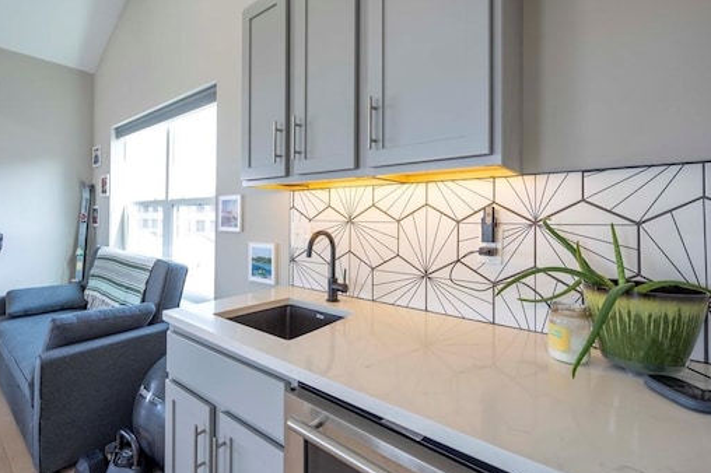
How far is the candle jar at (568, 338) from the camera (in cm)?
80.7
